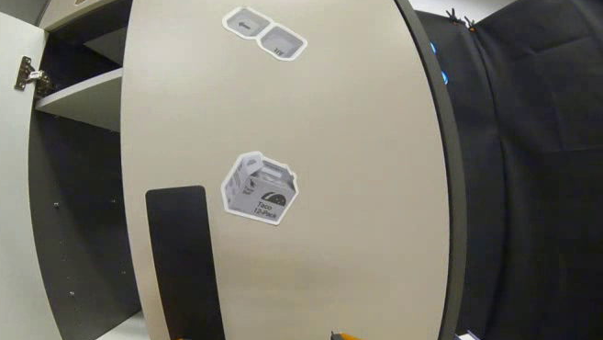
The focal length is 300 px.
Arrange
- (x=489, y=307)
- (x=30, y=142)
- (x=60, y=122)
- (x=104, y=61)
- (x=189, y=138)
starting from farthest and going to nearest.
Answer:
1. (x=489, y=307)
2. (x=104, y=61)
3. (x=60, y=122)
4. (x=30, y=142)
5. (x=189, y=138)

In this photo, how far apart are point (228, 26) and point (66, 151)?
1.199 feet

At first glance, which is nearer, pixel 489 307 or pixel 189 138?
pixel 189 138

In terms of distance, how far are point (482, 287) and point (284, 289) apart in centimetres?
103.2

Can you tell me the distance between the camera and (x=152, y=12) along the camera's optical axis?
21.5cm

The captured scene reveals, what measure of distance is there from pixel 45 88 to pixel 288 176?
41.5 centimetres

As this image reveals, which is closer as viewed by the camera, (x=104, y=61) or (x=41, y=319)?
(x=41, y=319)

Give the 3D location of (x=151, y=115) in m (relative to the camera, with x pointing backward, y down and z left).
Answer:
(-0.201, -0.051, 0.111)

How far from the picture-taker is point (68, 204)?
35.5 centimetres

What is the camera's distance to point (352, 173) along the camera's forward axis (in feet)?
0.728

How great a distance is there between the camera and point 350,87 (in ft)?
0.759

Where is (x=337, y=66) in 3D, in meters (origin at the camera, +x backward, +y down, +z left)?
(-0.232, -0.098, -0.032)

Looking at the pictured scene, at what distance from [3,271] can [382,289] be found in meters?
0.411

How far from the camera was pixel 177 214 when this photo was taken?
0.587 feet

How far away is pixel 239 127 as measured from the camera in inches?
8.31

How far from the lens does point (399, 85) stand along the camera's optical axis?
0.240m

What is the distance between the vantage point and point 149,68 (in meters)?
0.206

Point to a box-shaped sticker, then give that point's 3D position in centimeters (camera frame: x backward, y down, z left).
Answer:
(261, 188), at (-20.8, 1.5, 2.9)
